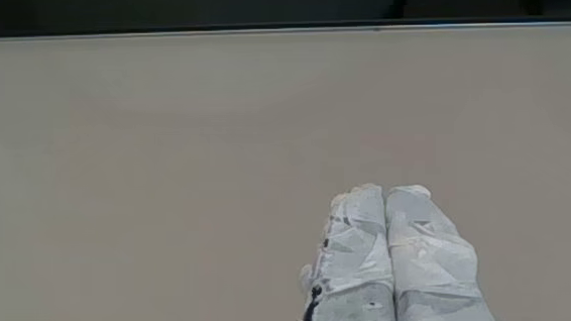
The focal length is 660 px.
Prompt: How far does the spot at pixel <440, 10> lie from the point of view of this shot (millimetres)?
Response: 417 mm.

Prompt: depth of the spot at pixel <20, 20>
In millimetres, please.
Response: 444 mm.

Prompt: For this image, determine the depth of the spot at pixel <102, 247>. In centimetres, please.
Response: 30.4 cm.

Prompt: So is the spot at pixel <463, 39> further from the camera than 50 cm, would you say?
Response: No.

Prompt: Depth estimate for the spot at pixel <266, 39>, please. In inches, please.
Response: 16.2 in.

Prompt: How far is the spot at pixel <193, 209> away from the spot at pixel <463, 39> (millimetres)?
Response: 197 mm.

